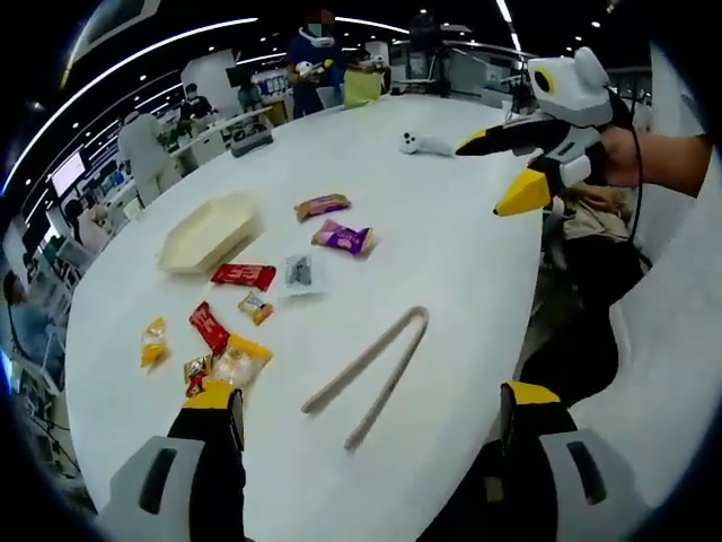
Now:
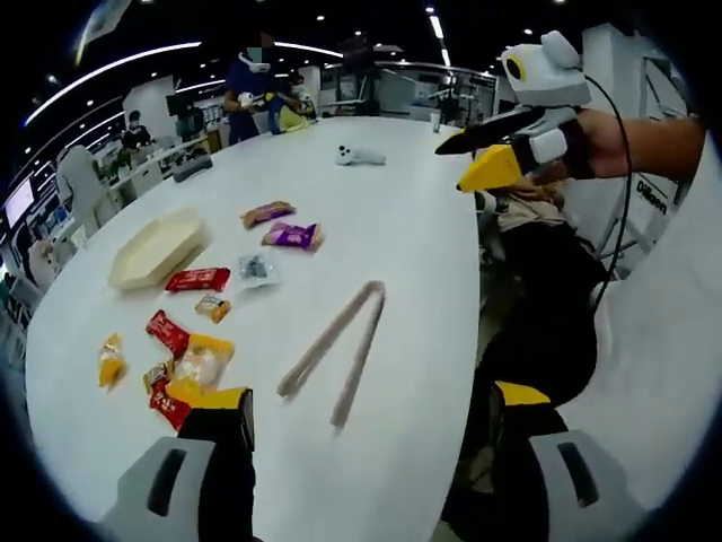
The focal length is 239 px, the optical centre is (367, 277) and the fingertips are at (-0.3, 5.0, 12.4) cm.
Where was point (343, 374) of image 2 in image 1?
[369, 400]
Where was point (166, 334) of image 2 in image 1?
[207, 330]
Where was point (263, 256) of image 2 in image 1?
[311, 259]
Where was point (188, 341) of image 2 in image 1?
[228, 341]
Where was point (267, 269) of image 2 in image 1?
[313, 275]
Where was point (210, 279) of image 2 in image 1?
[255, 277]
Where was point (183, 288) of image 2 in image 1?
[229, 282]
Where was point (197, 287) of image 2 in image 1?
[243, 283]
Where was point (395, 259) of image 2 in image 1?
[446, 279]
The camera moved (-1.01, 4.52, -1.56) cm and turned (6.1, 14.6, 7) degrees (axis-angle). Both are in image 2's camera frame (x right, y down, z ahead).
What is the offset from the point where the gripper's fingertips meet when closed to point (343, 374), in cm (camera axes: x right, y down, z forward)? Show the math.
Same point in image 1: (369, 400)
Lens distortion: too large to triangulate
Depth by eye ≈ 18.0 cm
Right of the camera ≈ -1.9 cm
Down from the camera ≈ 7.7 cm
From the fingertips = (right, down, depth) - fingertips = (-1.9, 7.7, 18.0) - (-0.3, 5.0, 12.4) = (-1.6, 2.7, 5.6) cm
Between the fingers? no
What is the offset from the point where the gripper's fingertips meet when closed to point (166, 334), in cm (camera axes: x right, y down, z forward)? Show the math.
Same point in image 1: (207, 330)
Lens distortion: large, but it has little effect on this depth
Corrected for the turn = (207, 330) rotated by (-6.1, -14.6, -7) degrees = (101, 404)
Shift in y = 404 - 334 = 70 px
Pixels from centre = 404 - 277 = 127 px
Depth = (focal length · move down - pixels from centre · move ahead) / shift = (239 · 4.52 - 127 · (-1.56)) / 70 = (1080.28 - (-198.12)) / 70 = 1278.4 / 70 = 18.3 cm
Right of the camera ≈ -21.5 cm
Down from the camera ≈ 6.1 cm
From the fingertips = (right, down, depth) - fingertips = (-21.5, 6.1, 18.3) - (-0.3, 5.0, 12.4) = (-21.2, 1.1, 5.9) cm
Between the fingers? no
